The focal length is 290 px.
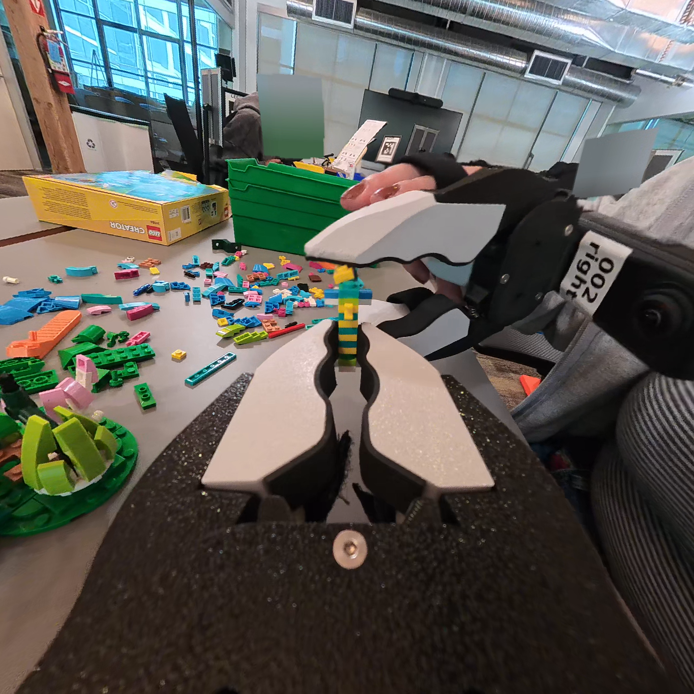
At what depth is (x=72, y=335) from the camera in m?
0.244

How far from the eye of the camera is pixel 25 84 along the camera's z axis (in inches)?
132.98

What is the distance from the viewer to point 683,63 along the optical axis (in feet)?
12.441

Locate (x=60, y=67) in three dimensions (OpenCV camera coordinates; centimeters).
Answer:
(-231.2, -225.0, 234.7)

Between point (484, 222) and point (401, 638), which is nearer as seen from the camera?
point (401, 638)

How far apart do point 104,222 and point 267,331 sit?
1.170 ft

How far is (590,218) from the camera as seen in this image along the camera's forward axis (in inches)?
6.37

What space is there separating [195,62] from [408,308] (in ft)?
16.058

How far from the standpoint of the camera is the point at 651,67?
401.9cm

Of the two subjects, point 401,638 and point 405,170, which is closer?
point 401,638

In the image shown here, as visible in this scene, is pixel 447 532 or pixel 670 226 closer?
pixel 447 532

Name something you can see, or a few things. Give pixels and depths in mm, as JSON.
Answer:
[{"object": "grey table", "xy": [180, 330], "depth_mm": 278}, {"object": "orange separator", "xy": [44, 333], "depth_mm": 231}, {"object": "yellow box", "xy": [127, 202], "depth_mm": 422}]

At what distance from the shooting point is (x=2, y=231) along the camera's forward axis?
1.270 ft

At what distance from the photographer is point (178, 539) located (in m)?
0.054

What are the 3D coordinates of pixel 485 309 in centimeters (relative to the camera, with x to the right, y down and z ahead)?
(8.1, -2.2, 17.0)

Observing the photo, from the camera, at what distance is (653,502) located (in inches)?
7.38

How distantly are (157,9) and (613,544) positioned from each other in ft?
22.290

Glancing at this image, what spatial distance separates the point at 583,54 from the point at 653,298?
259.09 inches
